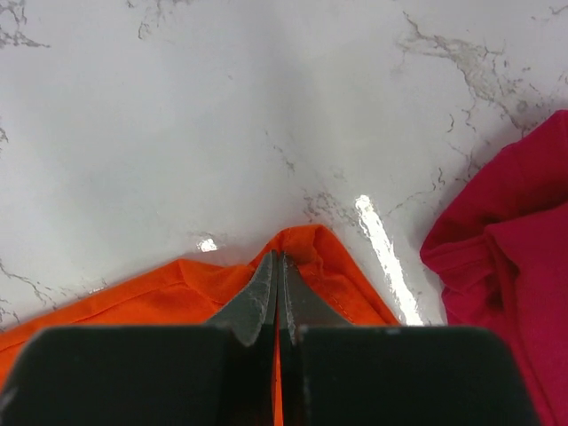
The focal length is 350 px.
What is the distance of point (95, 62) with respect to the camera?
14.7 centimetres

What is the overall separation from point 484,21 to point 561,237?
86mm

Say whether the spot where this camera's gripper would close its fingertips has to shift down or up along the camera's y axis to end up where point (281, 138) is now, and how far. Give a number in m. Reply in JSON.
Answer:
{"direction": "up", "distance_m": 0.053}

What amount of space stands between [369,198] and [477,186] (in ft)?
0.137

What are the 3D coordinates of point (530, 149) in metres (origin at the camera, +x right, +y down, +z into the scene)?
(0.092, -0.024, 0.127)

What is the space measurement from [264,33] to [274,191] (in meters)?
0.065

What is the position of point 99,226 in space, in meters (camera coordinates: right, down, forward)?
(-0.086, 0.006, 0.163)

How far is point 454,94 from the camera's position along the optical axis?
139 mm

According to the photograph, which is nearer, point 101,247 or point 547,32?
point 547,32

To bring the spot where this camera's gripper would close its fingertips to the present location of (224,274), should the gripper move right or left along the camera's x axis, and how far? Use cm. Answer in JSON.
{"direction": "left", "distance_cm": 2.4}

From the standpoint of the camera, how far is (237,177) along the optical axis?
153 millimetres

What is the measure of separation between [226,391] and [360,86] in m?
0.131

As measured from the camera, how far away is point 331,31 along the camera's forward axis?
0.138 metres

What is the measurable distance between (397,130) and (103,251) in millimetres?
145

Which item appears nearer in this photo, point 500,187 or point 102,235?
point 500,187

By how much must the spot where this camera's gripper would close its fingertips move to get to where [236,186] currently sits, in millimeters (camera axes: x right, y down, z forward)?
(-18, -33, 5)

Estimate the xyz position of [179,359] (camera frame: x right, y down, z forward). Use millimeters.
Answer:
(-10, 14, 32)

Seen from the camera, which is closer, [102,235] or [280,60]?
[280,60]

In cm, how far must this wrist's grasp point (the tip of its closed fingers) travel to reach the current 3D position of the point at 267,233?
1.5

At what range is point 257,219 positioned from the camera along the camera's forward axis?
156mm

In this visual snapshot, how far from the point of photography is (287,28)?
0.139 metres

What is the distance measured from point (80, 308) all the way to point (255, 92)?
0.134m

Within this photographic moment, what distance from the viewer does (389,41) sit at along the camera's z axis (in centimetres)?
13.7

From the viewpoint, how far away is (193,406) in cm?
3.0

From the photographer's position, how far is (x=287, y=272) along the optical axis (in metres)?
0.118
